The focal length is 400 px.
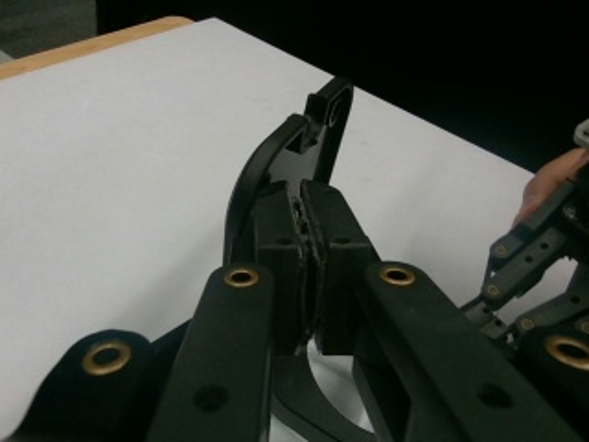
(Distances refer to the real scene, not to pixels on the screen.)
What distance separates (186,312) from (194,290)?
0.016 m

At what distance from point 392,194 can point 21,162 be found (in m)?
0.302

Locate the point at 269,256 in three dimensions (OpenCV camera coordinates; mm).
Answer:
(-5, 7, 83)

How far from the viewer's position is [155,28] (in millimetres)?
496

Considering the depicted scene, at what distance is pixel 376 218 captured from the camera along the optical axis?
13.33 inches

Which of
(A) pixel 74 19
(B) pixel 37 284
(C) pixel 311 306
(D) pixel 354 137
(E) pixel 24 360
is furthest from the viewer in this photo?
(A) pixel 74 19

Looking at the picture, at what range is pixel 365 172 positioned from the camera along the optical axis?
380 mm

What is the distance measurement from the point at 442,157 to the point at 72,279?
0.365 meters

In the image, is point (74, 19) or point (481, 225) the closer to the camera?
point (481, 225)

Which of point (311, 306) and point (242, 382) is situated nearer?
point (242, 382)

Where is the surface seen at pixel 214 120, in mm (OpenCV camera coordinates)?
(-76, -95, 375)

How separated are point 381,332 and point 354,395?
17.7 cm

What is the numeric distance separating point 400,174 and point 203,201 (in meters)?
0.195

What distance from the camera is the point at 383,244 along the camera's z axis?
0.318 metres

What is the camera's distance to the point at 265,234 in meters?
0.088

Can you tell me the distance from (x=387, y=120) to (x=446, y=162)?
0.082 m

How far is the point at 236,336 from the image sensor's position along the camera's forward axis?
0.061 metres

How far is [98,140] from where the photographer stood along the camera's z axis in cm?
31.5

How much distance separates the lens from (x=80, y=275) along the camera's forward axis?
231 mm

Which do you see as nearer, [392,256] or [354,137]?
[392,256]

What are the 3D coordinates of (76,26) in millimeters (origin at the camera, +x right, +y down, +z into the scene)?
(-973, -868, 1706)

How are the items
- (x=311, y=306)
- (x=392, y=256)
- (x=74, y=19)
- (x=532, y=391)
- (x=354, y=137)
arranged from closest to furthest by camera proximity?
(x=532, y=391) → (x=311, y=306) → (x=392, y=256) → (x=354, y=137) → (x=74, y=19)

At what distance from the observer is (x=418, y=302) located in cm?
6.8
